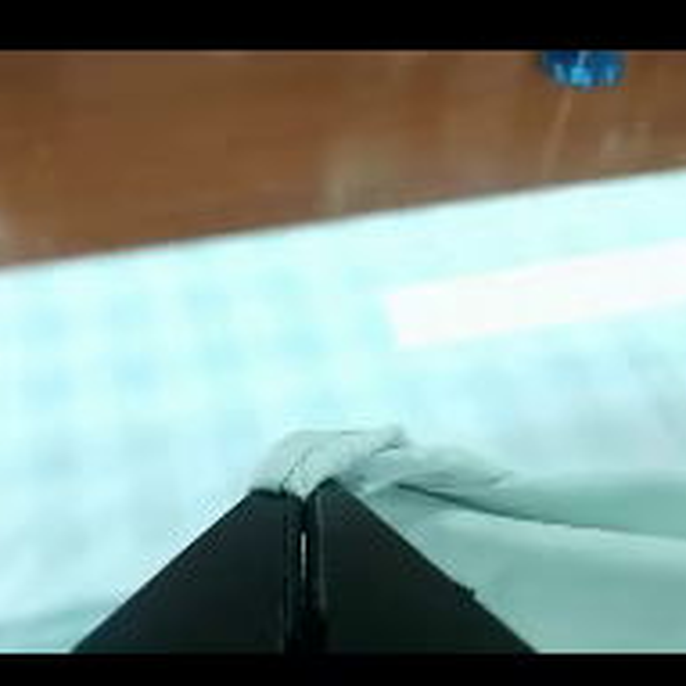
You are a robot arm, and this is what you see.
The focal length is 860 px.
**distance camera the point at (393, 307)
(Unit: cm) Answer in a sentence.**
The depth of the point at (393, 307) is 83.5 cm.

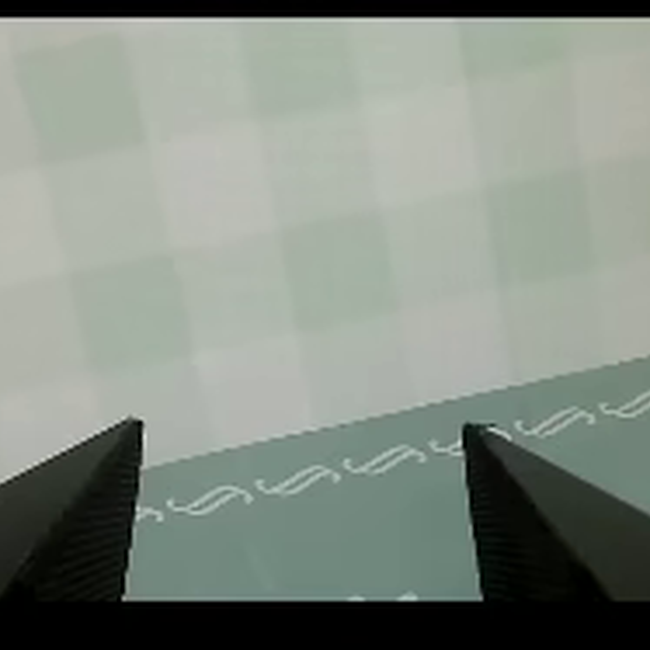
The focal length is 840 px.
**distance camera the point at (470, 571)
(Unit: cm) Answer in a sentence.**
The depth of the point at (470, 571) is 33.7 cm.

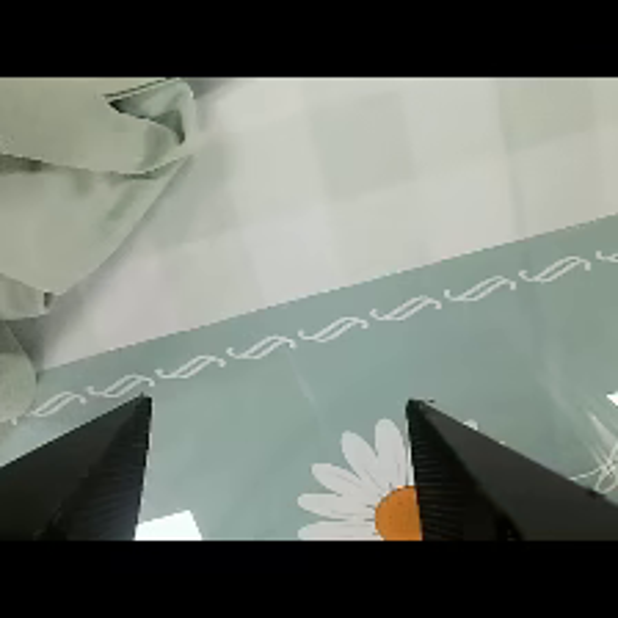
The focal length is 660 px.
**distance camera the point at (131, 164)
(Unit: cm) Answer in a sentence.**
The depth of the point at (131, 164) is 28.2 cm.

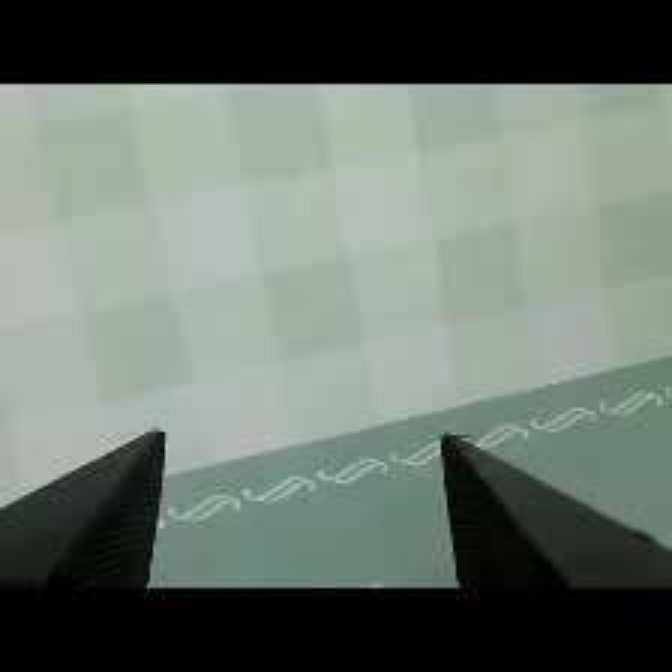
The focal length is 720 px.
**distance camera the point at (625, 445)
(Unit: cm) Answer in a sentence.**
The depth of the point at (625, 445) is 34.8 cm.

